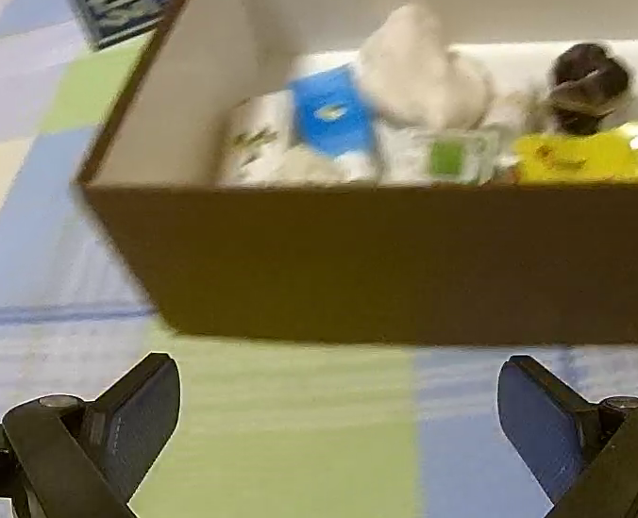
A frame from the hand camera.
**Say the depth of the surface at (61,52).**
23.4 inches

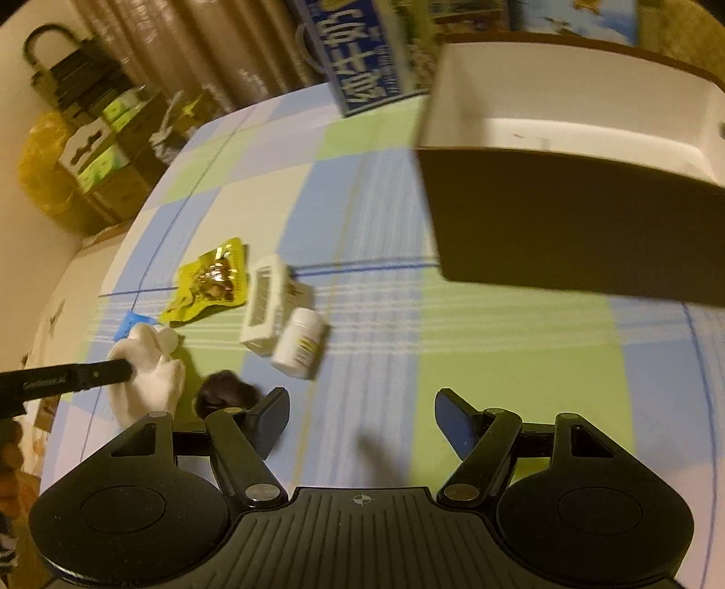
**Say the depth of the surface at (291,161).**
16.0 inches

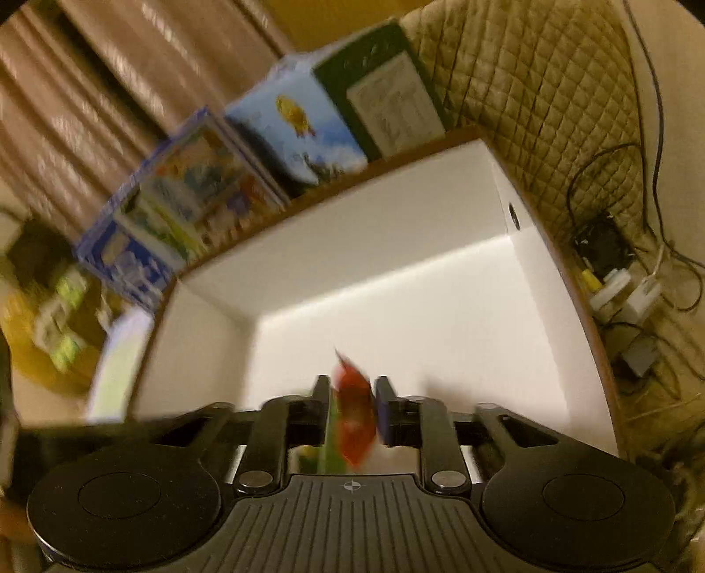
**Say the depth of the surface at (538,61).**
12.2 inches

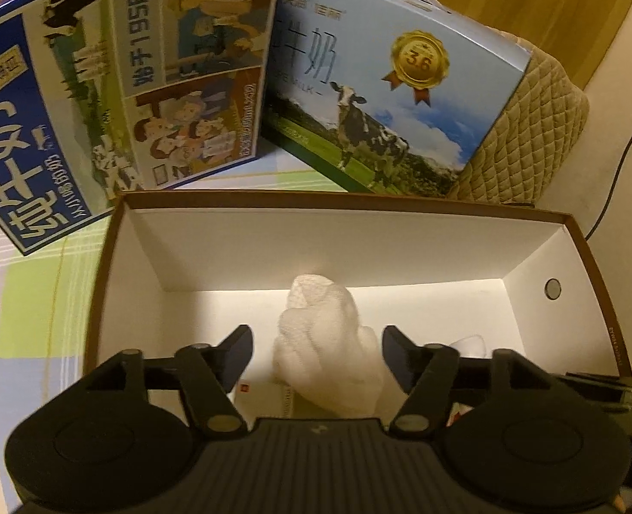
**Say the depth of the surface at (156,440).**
2.0 inches

